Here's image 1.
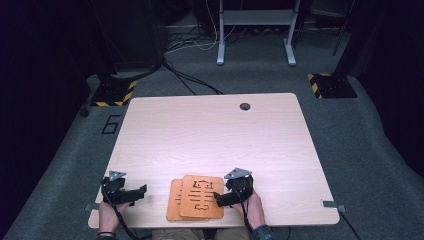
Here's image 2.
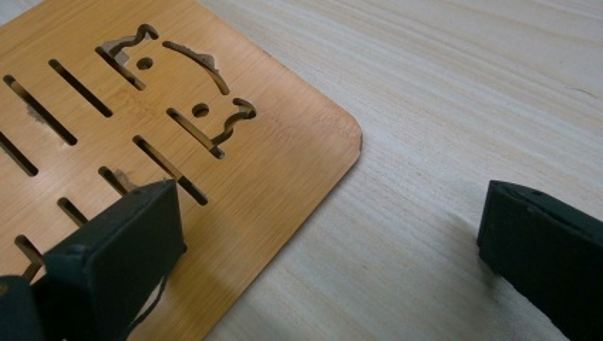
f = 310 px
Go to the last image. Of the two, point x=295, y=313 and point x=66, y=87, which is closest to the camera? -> point x=295, y=313
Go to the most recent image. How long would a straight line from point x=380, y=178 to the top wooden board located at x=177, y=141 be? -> 7.3 cm
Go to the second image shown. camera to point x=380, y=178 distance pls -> 10.9 cm
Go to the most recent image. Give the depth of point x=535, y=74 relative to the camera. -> 12.4 cm
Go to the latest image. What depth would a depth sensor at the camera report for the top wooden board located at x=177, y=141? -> 10.8 cm
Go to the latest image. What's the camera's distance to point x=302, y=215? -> 10.1 cm
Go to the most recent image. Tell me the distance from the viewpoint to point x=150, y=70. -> 11.7 cm
